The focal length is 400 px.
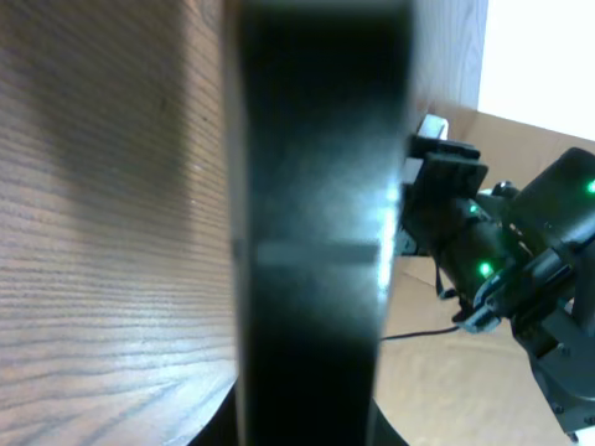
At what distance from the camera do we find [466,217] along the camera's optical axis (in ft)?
0.98

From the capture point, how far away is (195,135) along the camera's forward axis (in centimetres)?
18.0

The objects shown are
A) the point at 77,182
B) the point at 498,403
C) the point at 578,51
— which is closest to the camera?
the point at 77,182

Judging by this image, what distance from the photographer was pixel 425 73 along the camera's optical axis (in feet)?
1.47

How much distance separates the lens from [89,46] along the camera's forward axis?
0.12m

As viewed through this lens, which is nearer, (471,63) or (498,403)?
(471,63)

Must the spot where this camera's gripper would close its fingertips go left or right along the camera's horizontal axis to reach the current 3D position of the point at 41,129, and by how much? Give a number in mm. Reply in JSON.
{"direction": "left", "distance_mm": 78}

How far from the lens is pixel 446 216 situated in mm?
311

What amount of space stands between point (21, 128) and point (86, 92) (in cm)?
2.3

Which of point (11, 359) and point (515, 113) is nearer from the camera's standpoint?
point (11, 359)

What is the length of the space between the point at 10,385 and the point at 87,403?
47 millimetres

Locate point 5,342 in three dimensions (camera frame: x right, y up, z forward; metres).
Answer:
(-0.102, -0.042, 0.141)

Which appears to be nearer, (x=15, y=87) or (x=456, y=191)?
(x=15, y=87)

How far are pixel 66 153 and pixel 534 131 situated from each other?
3.124 ft

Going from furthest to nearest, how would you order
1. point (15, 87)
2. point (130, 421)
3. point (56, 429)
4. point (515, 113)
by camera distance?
point (515, 113) > point (130, 421) > point (56, 429) > point (15, 87)

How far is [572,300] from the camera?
0.25 metres

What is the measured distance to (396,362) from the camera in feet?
2.88

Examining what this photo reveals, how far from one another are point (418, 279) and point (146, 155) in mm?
816

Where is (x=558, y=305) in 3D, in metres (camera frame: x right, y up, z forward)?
(0.162, -0.051, 0.246)

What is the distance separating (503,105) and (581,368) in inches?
29.62

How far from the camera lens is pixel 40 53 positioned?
11.4 cm

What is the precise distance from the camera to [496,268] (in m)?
0.26

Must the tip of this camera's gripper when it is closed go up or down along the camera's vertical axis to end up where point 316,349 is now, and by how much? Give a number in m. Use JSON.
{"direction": "up", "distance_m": 0.019}

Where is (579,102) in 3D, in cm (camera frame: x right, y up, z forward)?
(51.0, 21.9, 71.6)

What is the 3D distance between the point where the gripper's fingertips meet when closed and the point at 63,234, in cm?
10.0

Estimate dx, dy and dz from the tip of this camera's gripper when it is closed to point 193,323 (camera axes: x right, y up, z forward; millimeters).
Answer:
(-62, -27, 146)
